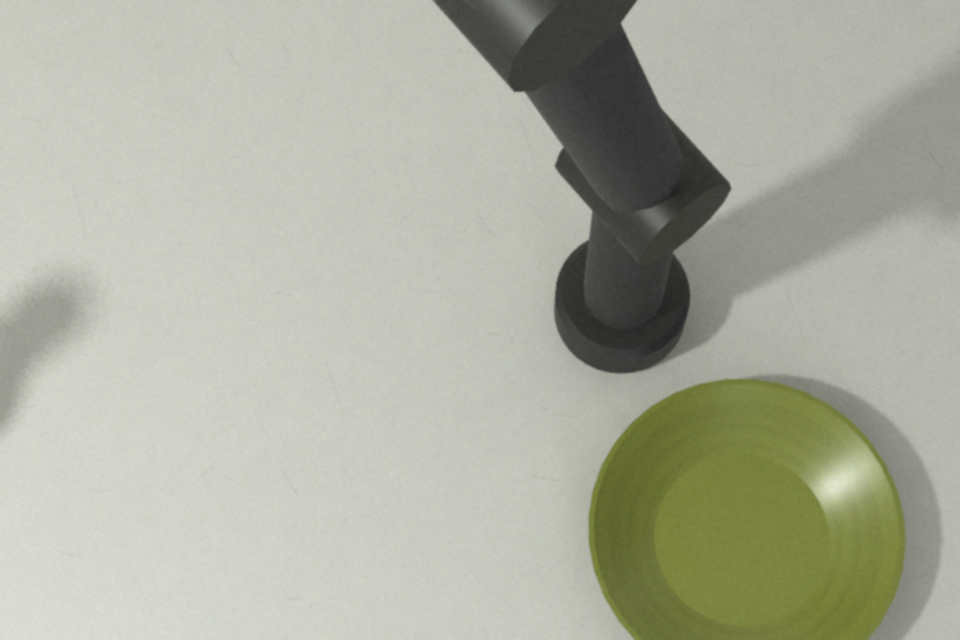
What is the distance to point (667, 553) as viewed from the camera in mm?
1048

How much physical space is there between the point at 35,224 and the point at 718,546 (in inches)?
16.64

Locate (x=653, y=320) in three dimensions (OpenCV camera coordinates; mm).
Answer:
(93, 0, 1056)

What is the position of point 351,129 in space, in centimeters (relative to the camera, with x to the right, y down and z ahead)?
(-7.4, -11.0, 113.2)

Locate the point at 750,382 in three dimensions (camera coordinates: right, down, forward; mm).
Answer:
(145, 34, 1055)

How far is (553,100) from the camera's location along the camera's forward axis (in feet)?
2.296

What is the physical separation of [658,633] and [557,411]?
5.34 inches

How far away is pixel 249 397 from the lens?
1.082 meters

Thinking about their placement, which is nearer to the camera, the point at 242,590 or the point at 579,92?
the point at 579,92

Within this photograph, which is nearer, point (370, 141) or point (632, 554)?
point (632, 554)

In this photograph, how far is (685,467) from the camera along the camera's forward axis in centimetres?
106.1

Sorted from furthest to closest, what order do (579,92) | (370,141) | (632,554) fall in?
(370,141) → (632,554) → (579,92)

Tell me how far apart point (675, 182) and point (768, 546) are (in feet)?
0.851

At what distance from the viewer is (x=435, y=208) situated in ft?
3.661

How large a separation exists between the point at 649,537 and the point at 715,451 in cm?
6.0

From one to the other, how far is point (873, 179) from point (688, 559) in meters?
0.246

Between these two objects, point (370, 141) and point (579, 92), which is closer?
point (579, 92)

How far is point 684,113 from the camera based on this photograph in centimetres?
113.3

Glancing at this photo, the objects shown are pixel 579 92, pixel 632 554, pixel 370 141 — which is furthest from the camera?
pixel 370 141

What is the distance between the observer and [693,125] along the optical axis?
1.130 m

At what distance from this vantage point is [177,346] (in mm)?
1092

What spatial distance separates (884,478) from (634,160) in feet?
1.044

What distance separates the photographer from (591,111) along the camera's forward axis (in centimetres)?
71.7
